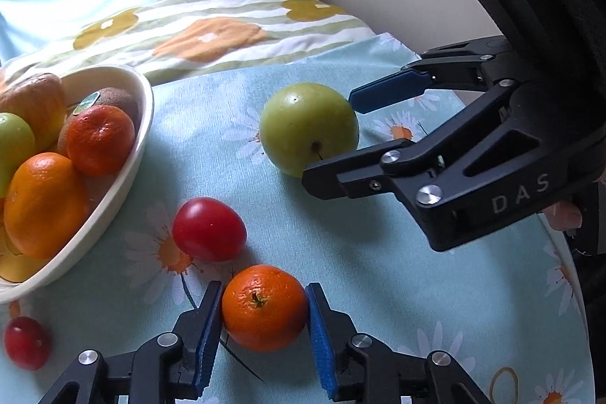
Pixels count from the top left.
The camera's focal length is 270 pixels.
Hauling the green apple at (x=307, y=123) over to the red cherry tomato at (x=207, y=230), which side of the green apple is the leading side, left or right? left
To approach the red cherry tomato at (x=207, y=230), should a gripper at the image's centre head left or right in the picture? left
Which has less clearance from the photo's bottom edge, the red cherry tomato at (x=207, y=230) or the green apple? the red cherry tomato
